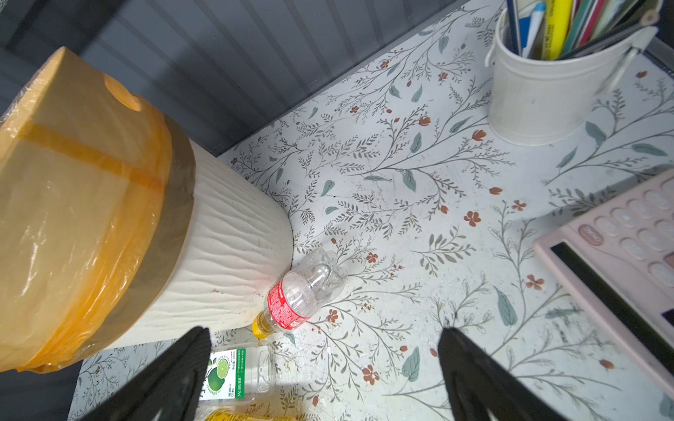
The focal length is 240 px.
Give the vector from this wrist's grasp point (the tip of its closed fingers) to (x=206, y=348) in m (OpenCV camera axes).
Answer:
(-0.046, 0.003, 0.000)

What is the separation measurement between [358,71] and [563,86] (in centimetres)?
32.0

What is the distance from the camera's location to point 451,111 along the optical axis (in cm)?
33.2

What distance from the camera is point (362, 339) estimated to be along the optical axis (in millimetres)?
291

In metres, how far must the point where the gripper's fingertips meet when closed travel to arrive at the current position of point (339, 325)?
0.237

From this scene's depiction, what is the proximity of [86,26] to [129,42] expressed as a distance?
2.03 inches

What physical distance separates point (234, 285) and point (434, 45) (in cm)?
45.1

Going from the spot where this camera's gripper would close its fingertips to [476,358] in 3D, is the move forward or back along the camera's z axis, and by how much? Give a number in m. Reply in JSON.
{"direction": "back", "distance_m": 0.021}

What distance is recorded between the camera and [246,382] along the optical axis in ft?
0.987

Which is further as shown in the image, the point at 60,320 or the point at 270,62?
the point at 270,62

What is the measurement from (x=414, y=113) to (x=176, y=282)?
36.7 centimetres

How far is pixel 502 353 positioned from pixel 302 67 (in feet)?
1.662

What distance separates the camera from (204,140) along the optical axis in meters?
0.579

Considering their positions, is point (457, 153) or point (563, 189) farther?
point (457, 153)

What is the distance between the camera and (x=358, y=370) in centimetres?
28.2

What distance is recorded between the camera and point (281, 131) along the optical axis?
0.503m

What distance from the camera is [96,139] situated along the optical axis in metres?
0.167

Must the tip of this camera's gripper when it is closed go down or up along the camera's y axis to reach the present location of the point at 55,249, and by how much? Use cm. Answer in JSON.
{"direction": "up", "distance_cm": 2.4}

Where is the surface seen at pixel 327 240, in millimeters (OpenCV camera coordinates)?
(4, 50, 361)

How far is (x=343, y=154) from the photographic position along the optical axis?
0.401 meters

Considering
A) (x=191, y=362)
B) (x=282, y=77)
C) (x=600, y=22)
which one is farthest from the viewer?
(x=282, y=77)

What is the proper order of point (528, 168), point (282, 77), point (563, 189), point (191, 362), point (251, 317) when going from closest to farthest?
point (191, 362)
point (563, 189)
point (528, 168)
point (251, 317)
point (282, 77)

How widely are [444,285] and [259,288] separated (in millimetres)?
232

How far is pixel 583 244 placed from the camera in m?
0.204

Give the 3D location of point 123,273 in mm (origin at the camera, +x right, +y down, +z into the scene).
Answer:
(-153, 48, 179)

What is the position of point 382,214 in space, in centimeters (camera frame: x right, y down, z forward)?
(8.1, 1.2, 33.2)

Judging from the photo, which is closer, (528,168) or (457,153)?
(528,168)
